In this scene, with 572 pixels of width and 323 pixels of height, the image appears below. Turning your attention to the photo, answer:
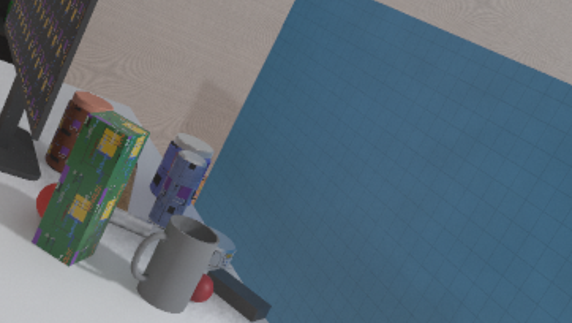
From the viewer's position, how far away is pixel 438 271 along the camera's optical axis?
1.33 metres

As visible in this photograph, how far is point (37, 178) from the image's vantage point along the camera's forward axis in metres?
1.20

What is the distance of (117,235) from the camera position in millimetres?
1165

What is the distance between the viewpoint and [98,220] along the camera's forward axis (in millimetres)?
1007

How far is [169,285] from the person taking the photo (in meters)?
1.00

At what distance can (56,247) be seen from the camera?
99.2cm

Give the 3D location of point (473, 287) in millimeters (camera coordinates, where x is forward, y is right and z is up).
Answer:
(1262, 294, -200)

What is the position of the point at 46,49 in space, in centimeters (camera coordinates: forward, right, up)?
(104.7, -34.2, 15.9)

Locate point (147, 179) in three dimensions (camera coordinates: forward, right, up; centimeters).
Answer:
(147.7, -27.3, -3.6)

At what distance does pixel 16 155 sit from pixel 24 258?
328mm

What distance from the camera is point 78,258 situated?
1.01m

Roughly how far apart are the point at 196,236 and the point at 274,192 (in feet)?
2.52

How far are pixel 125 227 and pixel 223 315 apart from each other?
224mm

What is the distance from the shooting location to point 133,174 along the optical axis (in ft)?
4.55

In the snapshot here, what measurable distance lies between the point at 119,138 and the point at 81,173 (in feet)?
0.24

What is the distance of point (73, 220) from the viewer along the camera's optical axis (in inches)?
38.65
